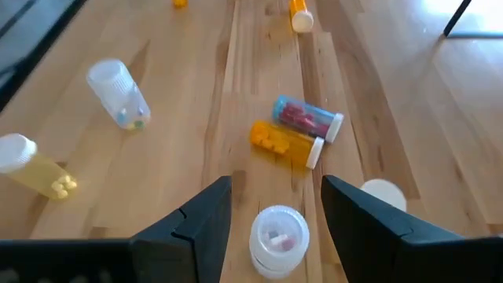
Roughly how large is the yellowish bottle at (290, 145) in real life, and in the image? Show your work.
Real size ≈ 6.3 cm
Edges: (250, 133), (319, 154)
Apparent size = √((319 − 250)² + (154 − 133)²) = 72 px
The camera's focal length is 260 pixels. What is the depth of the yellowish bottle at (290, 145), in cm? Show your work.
Depth = focal length × real size ÷ apparent size = 260 × 6.3 ÷ 72 = 22.8 cm
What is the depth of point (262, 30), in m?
0.338
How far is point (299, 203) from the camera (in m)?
0.206
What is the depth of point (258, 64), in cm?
30.0
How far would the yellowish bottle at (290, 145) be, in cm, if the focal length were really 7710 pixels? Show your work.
Depth = focal length × real size ÷ apparent size = 7710 × 6.3 ÷ 72 = 674.6 cm
